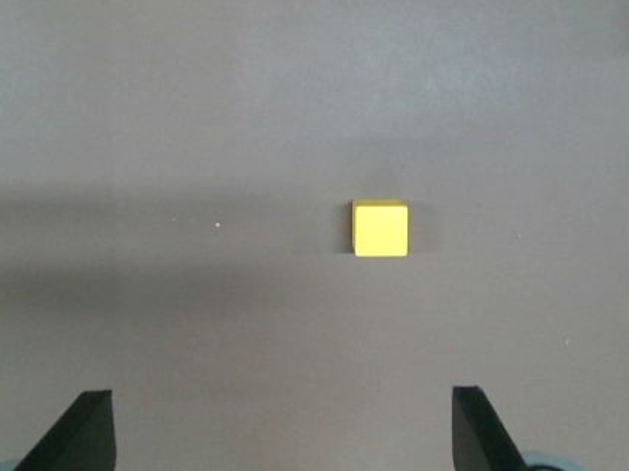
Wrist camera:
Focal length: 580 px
gripper has to go right for the block? (Y/N) Y.
Given the gripper's current pointing direction, how far ahead of the fingertips is the block in cm? 38.6 cm.
